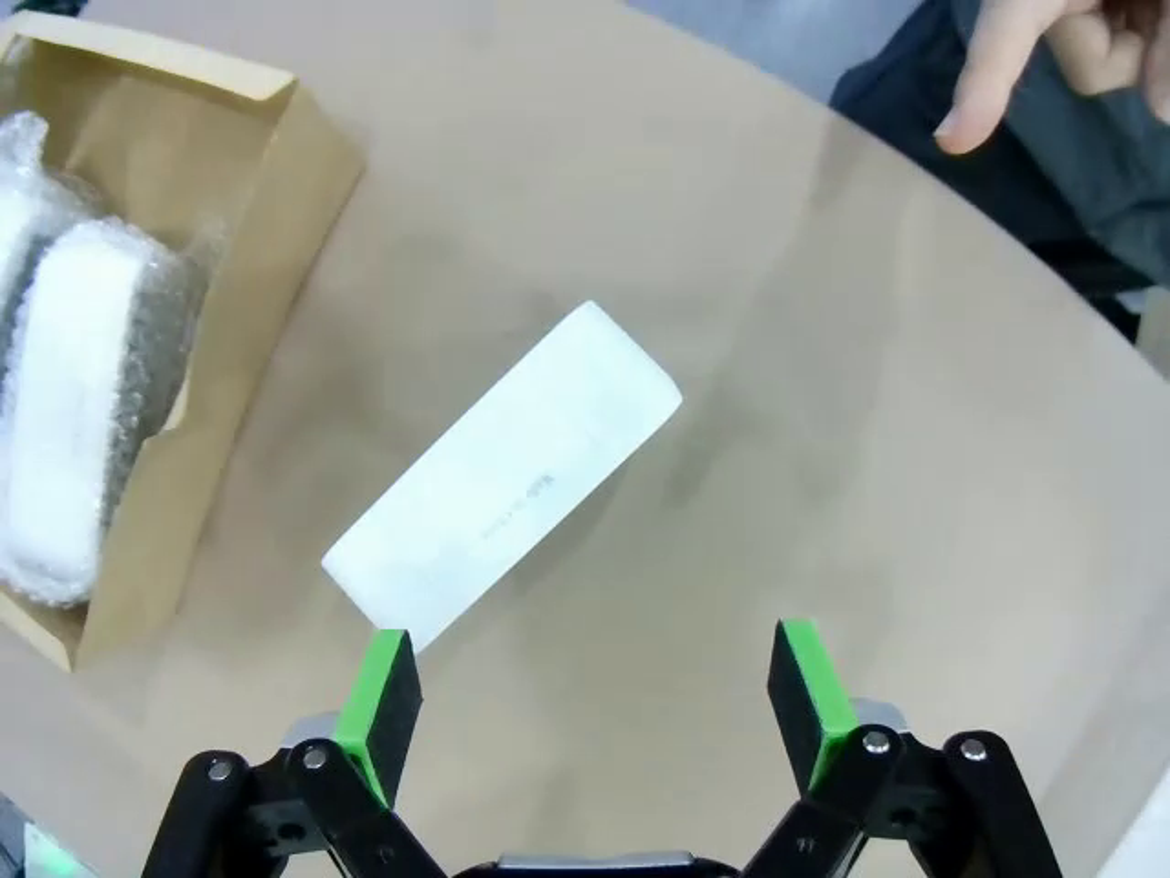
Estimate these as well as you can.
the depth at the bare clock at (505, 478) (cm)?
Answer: The camera is 21.3 centimetres from the bare clock at (505, 478).
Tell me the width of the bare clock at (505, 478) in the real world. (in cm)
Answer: Maybe 4.7 centimetres.
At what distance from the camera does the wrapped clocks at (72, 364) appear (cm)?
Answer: Maybe 19.7 centimetres.
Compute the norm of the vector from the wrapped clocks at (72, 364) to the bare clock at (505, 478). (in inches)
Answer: ~6.9 inches
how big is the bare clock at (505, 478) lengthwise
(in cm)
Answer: Around 13.0 centimetres long.
